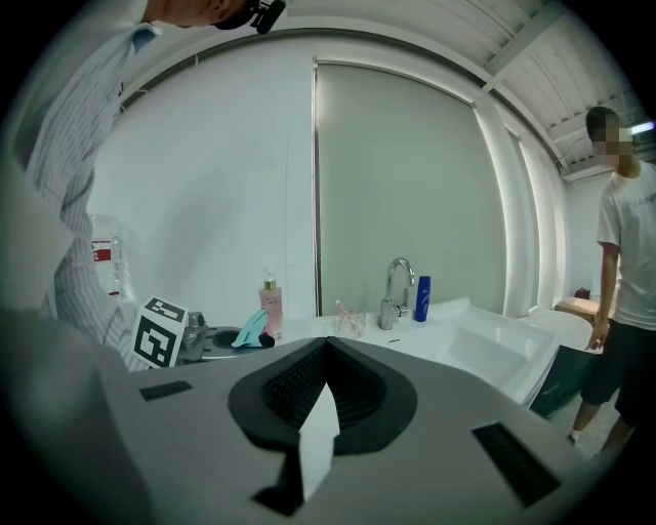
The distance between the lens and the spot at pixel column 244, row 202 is 526 millimeters.
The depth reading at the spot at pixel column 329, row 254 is 718 millimeters.
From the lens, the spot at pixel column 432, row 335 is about 479 millimeters away.
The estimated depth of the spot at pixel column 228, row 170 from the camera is 519 millimeters.
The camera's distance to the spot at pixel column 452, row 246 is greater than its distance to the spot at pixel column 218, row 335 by 579 millimeters.
